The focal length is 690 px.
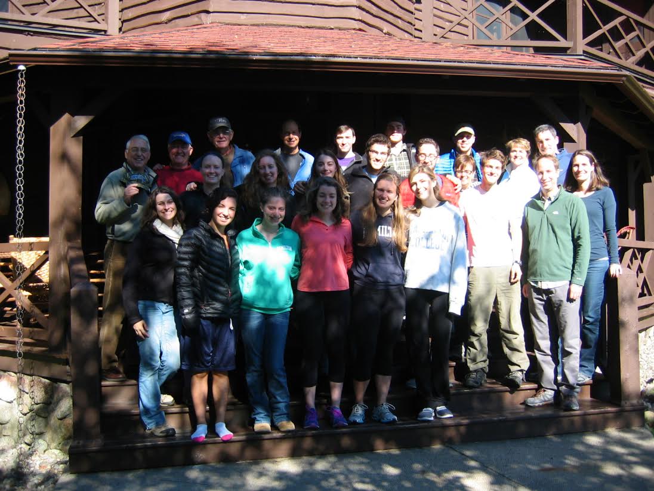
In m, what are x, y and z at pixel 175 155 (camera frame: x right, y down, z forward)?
(-1.27, -0.75, 5.80)

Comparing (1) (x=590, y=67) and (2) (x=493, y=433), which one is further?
(1) (x=590, y=67)

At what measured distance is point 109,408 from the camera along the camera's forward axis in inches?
208

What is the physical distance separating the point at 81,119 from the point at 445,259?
3.54 metres

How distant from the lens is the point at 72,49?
6.07 meters

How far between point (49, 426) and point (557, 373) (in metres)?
4.50

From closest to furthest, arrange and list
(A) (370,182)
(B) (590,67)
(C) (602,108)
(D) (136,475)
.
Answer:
(D) (136,475) → (A) (370,182) → (B) (590,67) → (C) (602,108)

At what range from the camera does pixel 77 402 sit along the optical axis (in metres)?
4.94

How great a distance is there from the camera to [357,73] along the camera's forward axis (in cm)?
695

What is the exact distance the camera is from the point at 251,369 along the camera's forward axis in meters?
5.04

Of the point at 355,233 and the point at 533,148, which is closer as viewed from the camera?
the point at 355,233

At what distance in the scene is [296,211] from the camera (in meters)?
5.63

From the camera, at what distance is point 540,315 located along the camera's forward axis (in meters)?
5.77

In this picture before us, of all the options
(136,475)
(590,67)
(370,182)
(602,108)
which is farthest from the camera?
(602,108)

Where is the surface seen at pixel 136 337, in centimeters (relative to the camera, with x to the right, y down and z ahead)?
(-145, 70, 529)

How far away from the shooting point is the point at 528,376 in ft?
20.6

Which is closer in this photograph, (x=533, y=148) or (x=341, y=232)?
(x=341, y=232)

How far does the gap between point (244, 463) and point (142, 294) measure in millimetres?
1414

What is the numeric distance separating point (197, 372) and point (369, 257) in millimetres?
1518

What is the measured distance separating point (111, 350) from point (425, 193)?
111 inches

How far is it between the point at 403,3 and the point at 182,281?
6850 mm

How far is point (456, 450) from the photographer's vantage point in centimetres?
519

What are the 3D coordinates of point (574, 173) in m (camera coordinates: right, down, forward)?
(2.17, -0.63, 6.10)
